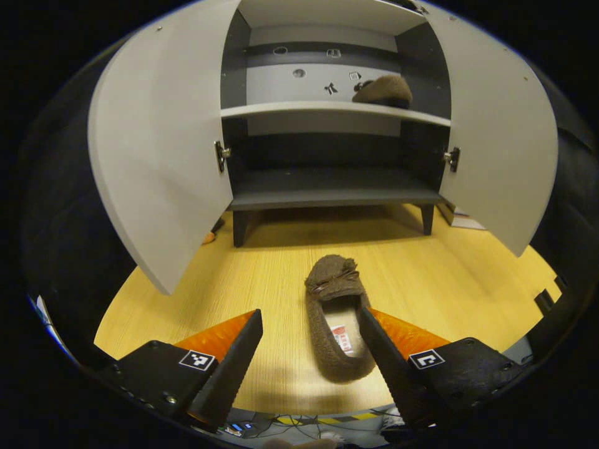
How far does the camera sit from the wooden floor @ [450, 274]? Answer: About 29.5 cm.
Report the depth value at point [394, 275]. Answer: Approximately 31.6 cm.
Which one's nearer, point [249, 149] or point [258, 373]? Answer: It looks like point [258, 373] is nearer.
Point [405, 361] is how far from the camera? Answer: Maybe 6.5 cm.
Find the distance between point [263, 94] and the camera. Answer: Estimated at 48.6 cm.
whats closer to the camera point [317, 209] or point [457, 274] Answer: Pretty sure it's point [457, 274].
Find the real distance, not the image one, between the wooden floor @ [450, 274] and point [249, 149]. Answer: I get 62.4 cm.
